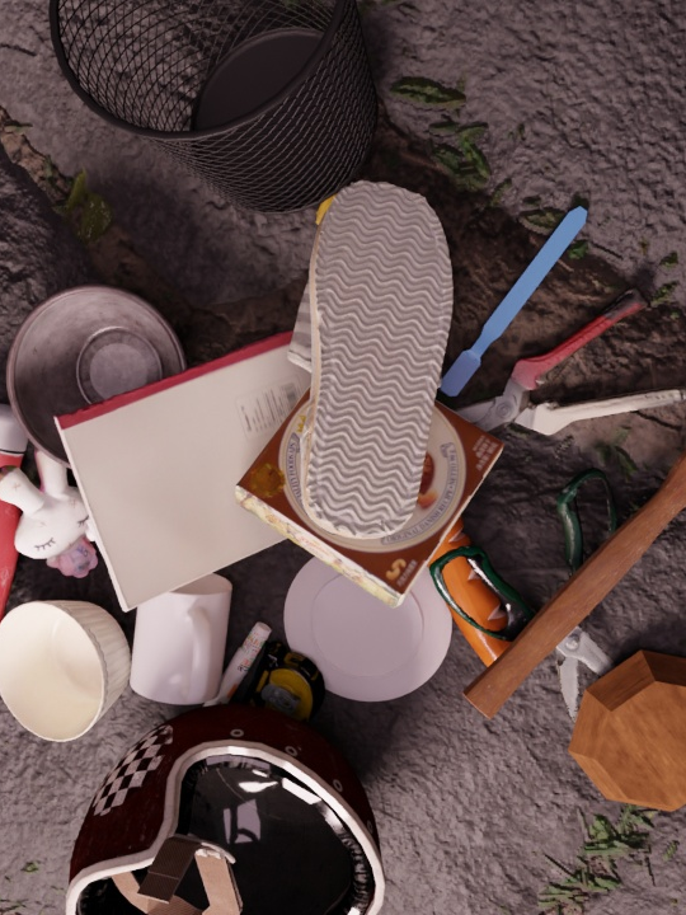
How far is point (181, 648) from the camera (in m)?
0.89
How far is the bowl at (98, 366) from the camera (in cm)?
92.0
